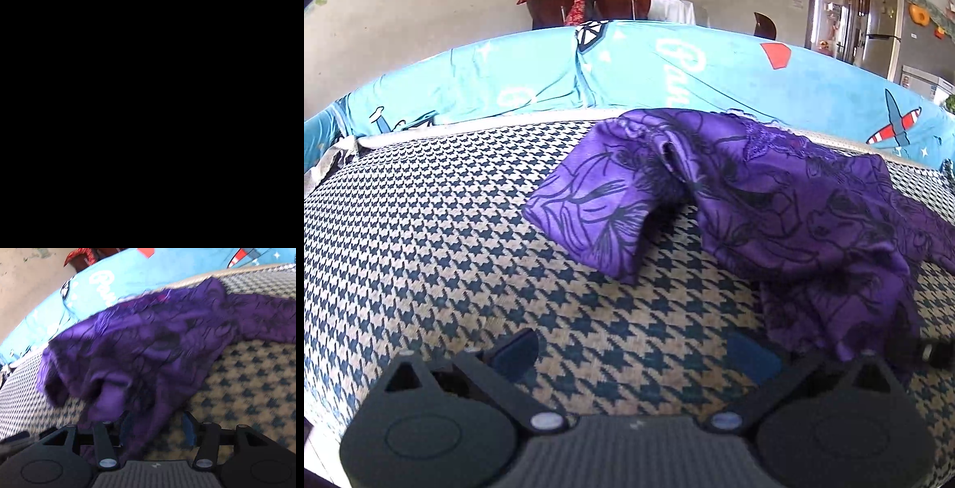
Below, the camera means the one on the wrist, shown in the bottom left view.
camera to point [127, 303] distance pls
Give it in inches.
13.5 inches.
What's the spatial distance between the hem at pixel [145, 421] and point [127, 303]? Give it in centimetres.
That's roughly 26.9 centimetres.
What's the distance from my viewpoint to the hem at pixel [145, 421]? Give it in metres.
Around 0.169 metres.
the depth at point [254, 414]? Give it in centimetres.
Around 13.5 centimetres.
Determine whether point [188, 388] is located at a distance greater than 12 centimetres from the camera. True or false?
True
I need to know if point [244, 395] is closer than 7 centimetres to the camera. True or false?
False
